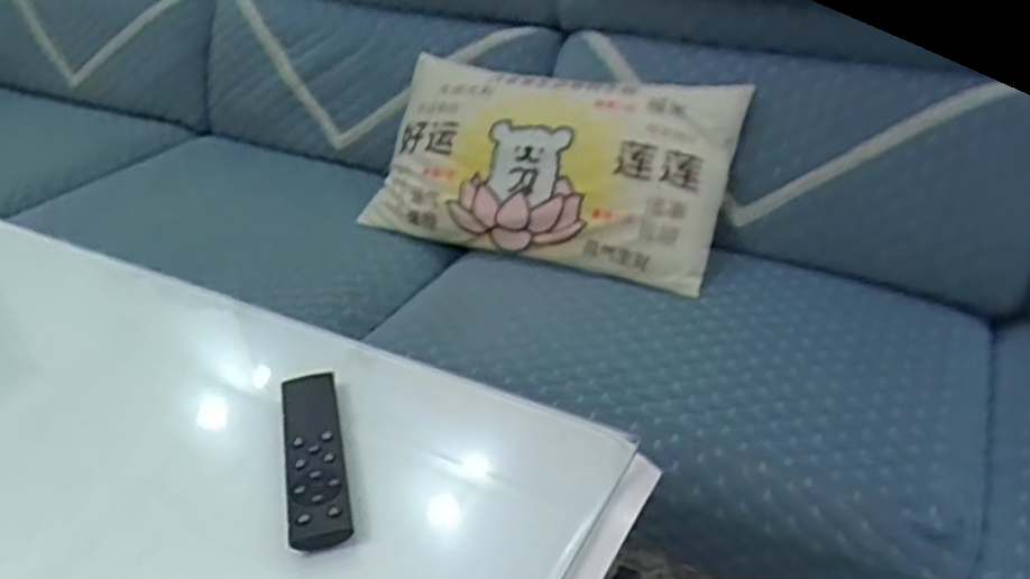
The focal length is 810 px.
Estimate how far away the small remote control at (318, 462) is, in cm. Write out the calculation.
Edge pixels: (302, 376), (324, 550)
Physical size across the line of sight ≈ 11.6 cm
Size in the image = √((324 - 302)² + (550 - 376)²) = 175 px
Depth = focal length × physical size / size in the image = 810 × 11.6 / 175 = 53.7 cm
